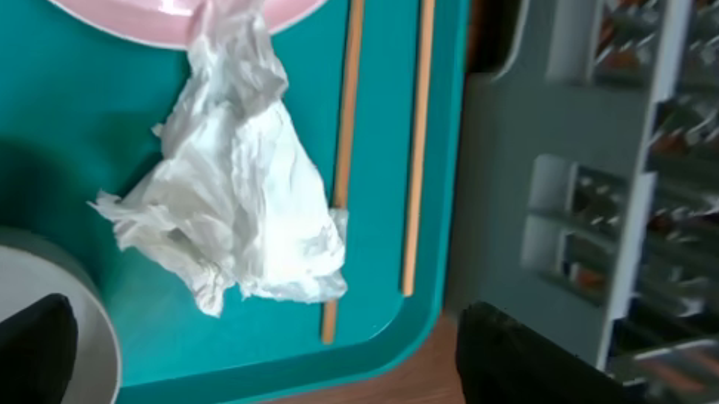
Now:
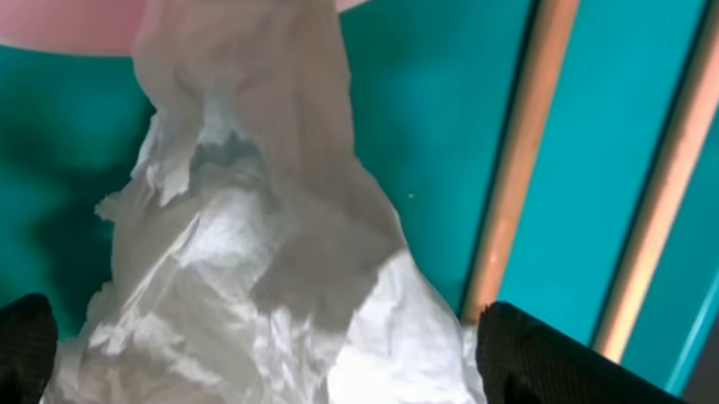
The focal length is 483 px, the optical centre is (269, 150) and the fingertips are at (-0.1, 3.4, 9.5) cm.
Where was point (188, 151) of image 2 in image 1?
[204, 95]
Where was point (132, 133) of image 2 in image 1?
[164, 94]
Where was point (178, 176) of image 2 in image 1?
[198, 105]
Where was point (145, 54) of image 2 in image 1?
[195, 47]
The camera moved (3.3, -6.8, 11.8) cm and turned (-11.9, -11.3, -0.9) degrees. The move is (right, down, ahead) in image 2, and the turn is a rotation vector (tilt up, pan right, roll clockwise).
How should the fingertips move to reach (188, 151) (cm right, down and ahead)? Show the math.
Match in image 1: (204, 95)
Lens distortion: small
Corrected for the turn = (204, 95) rotated by (11.9, 11.3, 0.9) degrees = (301, -10)
Parallax in y = -10 − 151 = -161 px
Pixels from centre = -10 − 150 = -160 px
Depth = (focal length × move down − pixels from centre × move ahead) / parallax = (483 × (-6.8) − (-160) × 11.8) / (-161) = (-3284.4 − (-1888)) / (-161) = -1396.4 / (-161) = 8.7 cm
Right of the camera = (x − centre x) × depth / focal length = (188 − 269) × 8.7 / 483 = -1.5 cm
Down from the camera = (y − centre y) × depth / focal length = (151 − 150) × 8.7 / 483 = 0.0 cm
From the fingertips = (right, down, depth) − fingertips = (-1.5, 0.0, 8.7) − (-0.1, 3.4, 9.5) = (-1.4, -3.4, -0.8) cm
Between the fingers? no
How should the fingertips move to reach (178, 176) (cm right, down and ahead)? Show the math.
Match in image 1: (198, 105)
Lens distortion: small
Corrected for the turn = (198, 105) rotated by (11.9, 11.3, 0.9) degrees = (295, 0)
Parallax in y = 0 − 176 = -176 px
Pixels from centre = 0 − 150 = -150 px
Depth = (focal length × move down − pixels from centre × move ahead) / parallax = (483 × (-6.8) − (-150) × 11.8) / (-176) = (-3284.4 − (-1770)) / (-176) = -1514.4 / (-176) = 8.6 cm
Right of the camera = (x − centre x) × depth / focal length = (178 − 269) × 8.6 / 483 = -1.6 cm
Down from the camera = (y − centre y) × depth / focal length = (176 − 150) × 8.6 / 483 = 0.5 cm
From the fingertips = (right, down, depth) − fingertips = (-1.6, 0.5, 8.6) − (-0.1, 3.4, 9.5) = (-1.5, -2.9, -0.9) cm
Between the fingers? no
